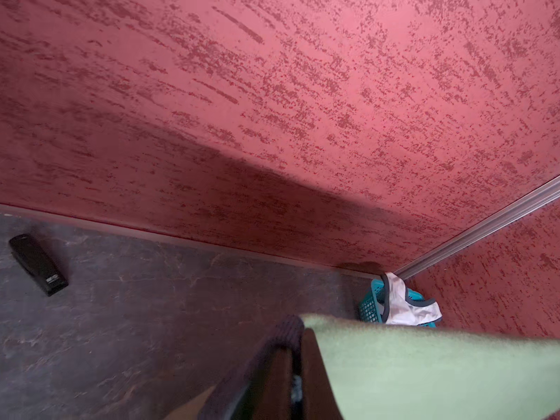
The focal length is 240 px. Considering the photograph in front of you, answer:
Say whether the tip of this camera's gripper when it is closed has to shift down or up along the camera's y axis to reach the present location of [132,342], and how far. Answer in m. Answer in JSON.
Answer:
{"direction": "down", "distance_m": 0.178}

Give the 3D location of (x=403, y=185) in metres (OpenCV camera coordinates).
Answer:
(0.295, -0.054, 0.540)

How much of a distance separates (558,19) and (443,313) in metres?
0.758

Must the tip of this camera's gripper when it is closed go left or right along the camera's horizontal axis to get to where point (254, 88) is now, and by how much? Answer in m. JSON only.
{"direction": "left", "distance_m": 0.042}

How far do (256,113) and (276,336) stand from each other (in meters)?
0.355

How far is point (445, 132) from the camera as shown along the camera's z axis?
43.5 cm

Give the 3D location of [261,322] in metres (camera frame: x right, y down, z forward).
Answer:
(-0.044, 0.260, 0.587)

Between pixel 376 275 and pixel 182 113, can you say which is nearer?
pixel 182 113

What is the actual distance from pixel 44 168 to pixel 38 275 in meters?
0.174

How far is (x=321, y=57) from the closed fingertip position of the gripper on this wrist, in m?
0.345

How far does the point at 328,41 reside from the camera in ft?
1.021

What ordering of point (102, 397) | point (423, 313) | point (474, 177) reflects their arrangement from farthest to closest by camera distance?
point (423, 313), point (474, 177), point (102, 397)

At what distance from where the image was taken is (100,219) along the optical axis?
0.556 m

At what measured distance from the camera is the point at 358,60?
0.331 meters

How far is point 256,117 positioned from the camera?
1.282ft

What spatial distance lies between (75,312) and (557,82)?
3.012 feet

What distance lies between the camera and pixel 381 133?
428 mm

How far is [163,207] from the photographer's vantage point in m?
0.539

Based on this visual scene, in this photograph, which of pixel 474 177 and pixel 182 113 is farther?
pixel 474 177

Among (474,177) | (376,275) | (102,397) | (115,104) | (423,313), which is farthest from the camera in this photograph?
(376,275)

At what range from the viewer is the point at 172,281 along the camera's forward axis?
547 millimetres

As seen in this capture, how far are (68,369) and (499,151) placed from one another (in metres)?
0.896

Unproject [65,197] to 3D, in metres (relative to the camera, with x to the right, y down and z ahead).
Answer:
(-0.425, -0.024, 0.501)

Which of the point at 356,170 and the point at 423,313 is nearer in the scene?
the point at 356,170

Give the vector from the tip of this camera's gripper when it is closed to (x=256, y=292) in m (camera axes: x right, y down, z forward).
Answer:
(-0.065, 0.152, 0.535)

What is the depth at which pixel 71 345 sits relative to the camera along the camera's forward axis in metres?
0.418

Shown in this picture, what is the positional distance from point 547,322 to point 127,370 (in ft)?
3.102
